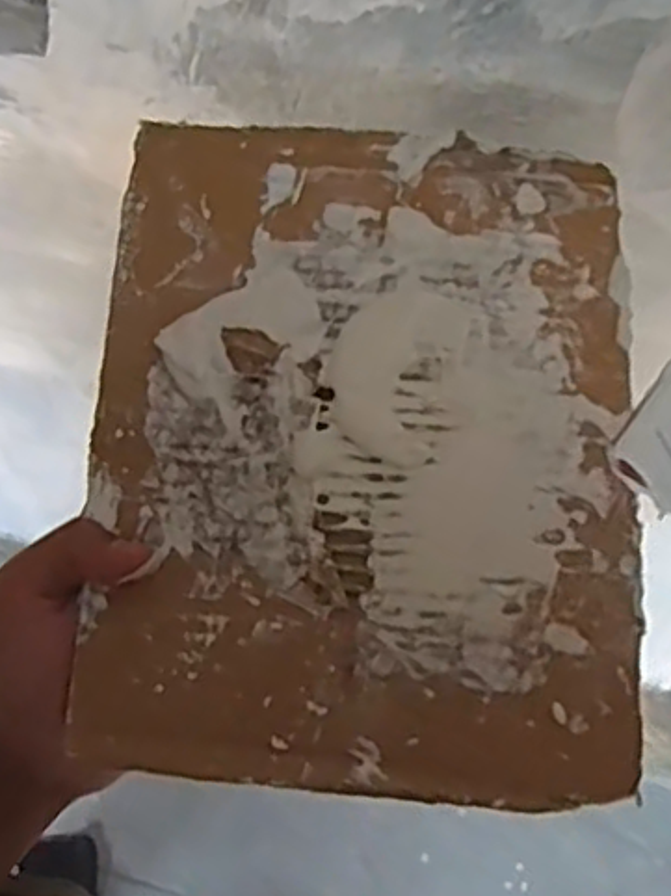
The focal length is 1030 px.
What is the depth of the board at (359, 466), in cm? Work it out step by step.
Edges: (355, 130), (355, 794)
Actual span ≈ 23.8 cm
Span in the image = 794 - 130 = 664 px
Depth = focal length · actual span / span in the image = 1030 · 23.8 / 664 = 36.9 cm
